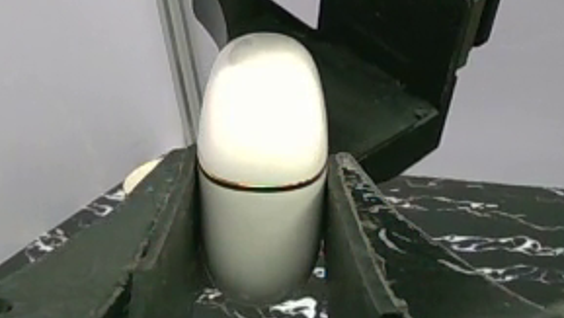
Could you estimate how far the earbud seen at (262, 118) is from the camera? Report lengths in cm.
12.5
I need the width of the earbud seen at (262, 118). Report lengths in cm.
2.1
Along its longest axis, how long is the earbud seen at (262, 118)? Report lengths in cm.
4.9
